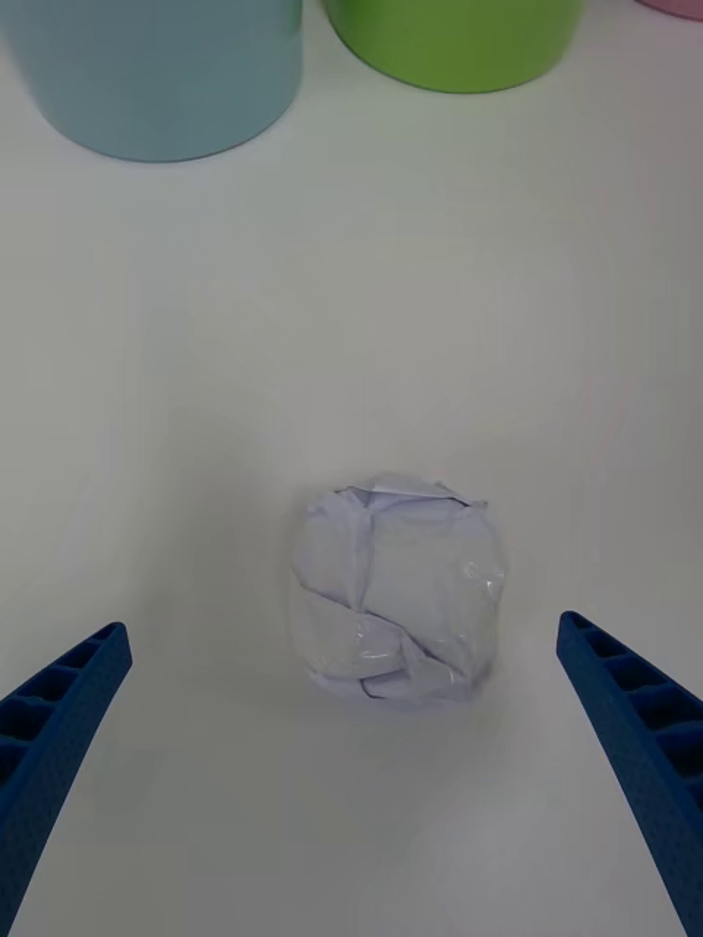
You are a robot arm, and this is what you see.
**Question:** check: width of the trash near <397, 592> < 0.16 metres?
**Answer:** Yes.

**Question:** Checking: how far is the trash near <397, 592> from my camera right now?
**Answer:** 166 millimetres.

